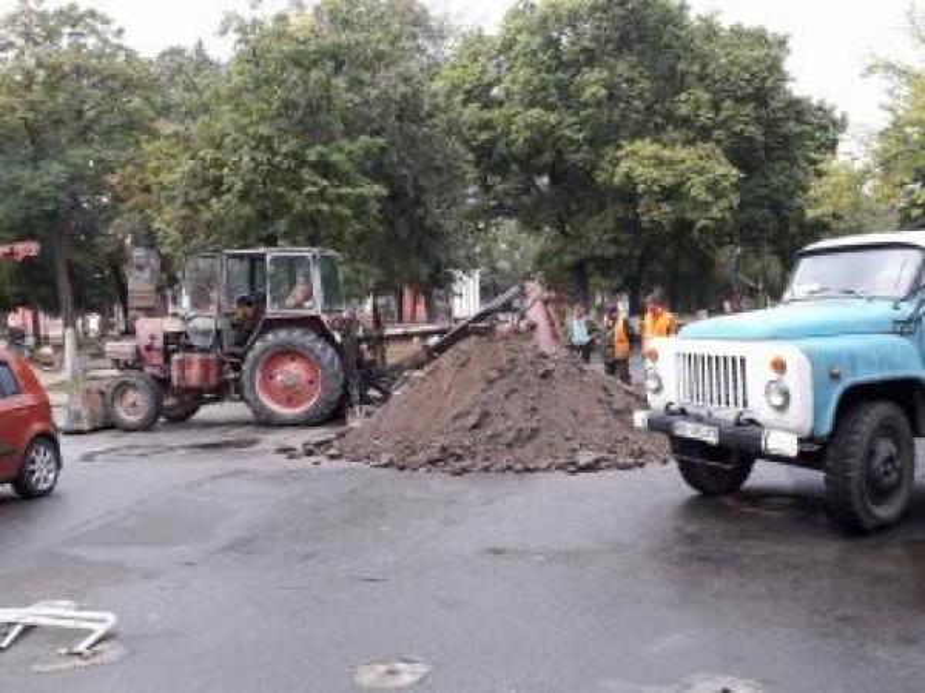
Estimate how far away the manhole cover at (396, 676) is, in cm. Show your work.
Edges: (352, 678), (430, 670)
Physical span ≈ 39.7 cm
Span in the image = √((430 − 352)² + (678 − 670)²) = 78 px
Focal length ≈ 1260 px
Distance from the camera = focal length × physical span ÷ span in the image = 1260 × 39.7 ÷ 78 = 641.3 cm
